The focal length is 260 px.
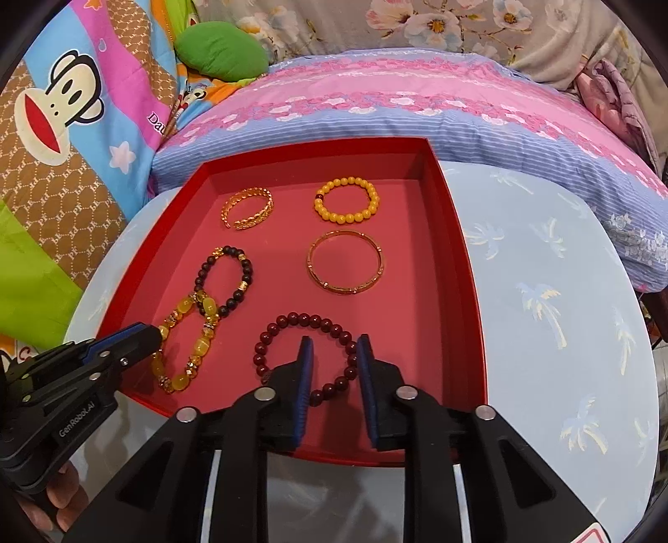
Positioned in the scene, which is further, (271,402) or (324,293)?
(324,293)

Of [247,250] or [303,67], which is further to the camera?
[303,67]

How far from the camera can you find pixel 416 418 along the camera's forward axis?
0.064 meters

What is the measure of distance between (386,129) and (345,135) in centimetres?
5.3

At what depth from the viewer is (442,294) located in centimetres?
15.8

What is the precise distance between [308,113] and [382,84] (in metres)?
0.205

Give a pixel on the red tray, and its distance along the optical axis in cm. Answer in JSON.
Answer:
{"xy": [452, 233], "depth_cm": 14.0}

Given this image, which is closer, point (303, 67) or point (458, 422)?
point (458, 422)

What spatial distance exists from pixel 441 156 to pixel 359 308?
239 millimetres

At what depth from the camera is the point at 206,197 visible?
10.07 inches

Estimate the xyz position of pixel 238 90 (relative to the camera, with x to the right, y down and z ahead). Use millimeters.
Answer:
(-284, -560, 567)

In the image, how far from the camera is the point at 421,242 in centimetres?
19.0

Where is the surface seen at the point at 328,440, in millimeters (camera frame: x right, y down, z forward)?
(-4, 85, 121)

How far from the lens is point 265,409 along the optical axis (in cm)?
7.0

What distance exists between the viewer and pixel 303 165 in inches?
9.48

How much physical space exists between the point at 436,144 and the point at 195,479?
35.8 centimetres

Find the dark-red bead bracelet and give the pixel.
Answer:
(307, 323)

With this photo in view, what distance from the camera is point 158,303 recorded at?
19.5cm

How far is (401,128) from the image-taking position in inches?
10.76
